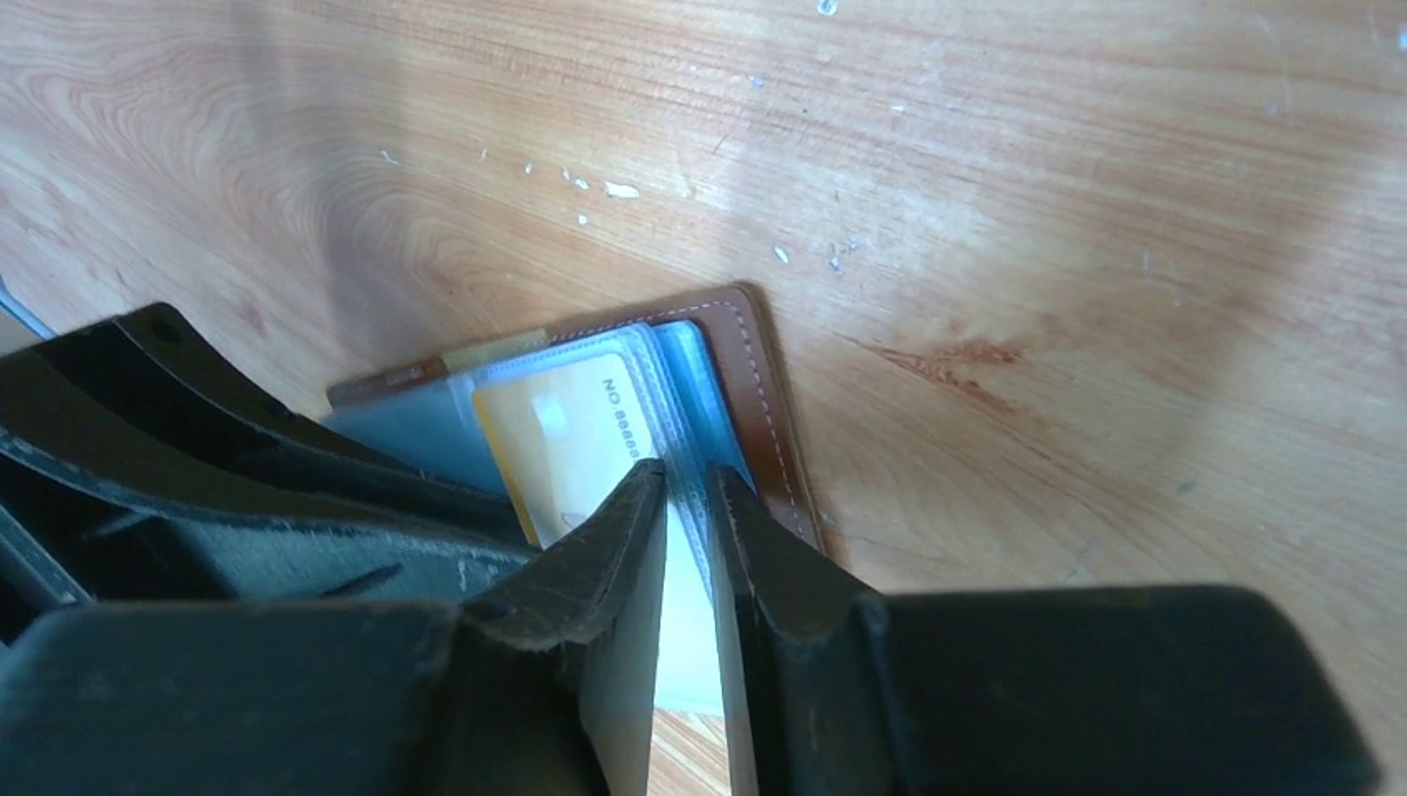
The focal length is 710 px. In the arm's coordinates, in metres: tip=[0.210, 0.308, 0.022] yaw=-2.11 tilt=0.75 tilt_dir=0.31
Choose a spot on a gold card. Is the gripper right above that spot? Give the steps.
Gold card: at (564, 423)
Where the gripper would land: (676, 474)
Error right in the image: about -0.029 m
Error up in the image: about 0.005 m
Image right, in the arm's axes = (cos(yaw), sin(yaw)) = (cos(-2.11), sin(-2.11)) = (-0.513, -0.858)
Image up, in the arm's axes = (-sin(yaw), cos(yaw)) = (0.858, -0.513)
Move = error right * image right + error up * image up = -0.029 * (-0.513, -0.858) + 0.005 * (0.858, -0.513) = (0.019, 0.022) m
New position = tip + move = (0.210, 0.308) + (0.019, 0.022) = (0.229, 0.330) m
Length of the move = sqrt(0.019^2 + 0.022^2) = 0.029 m
Lined up (within 0.02 m)? 0.029 >= 0.02, so no
